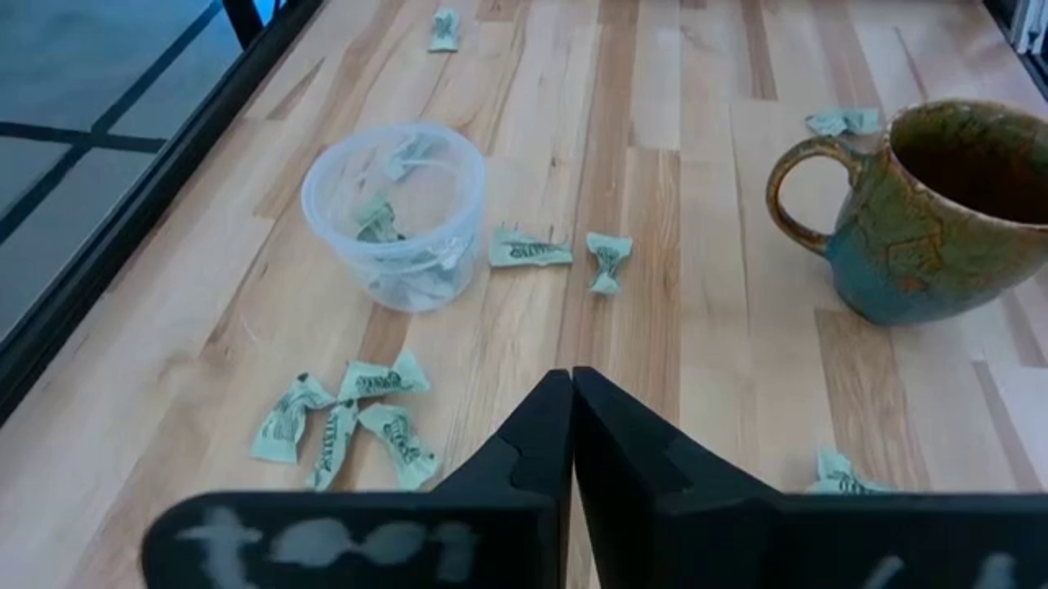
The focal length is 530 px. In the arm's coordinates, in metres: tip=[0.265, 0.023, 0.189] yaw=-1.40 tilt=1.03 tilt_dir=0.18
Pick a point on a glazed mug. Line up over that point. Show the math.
Glazed mug: at (937, 239)
Spot straight below the gripper: (553, 585)
Offset right in the picture ≈ 0.192 m
Offset up in the picture ≈ 0.133 m
Picture right, in the arm's axes = (cos(yaw), sin(yaw)) = (cos(-1.40), sin(-1.40)) = (0.170, -0.985)
Picture up, in the arm's axes = (-sin(yaw), cos(yaw)) = (0.985, 0.170)
Move = offset right × picture right + offset up × picture up = 0.192 × (0.170, -0.985) + 0.133 × (0.985, 0.170) = (0.164, -0.167) m
Goal = tip + move = (0.265, 0.023) + (0.164, -0.167) = (0.429, -0.144) m
Length of the move = √(0.164² + (-0.167)²) = 0.234 m
Lined up before moving (within 0.02 m)? 0.234 ≥ 0.02, so no
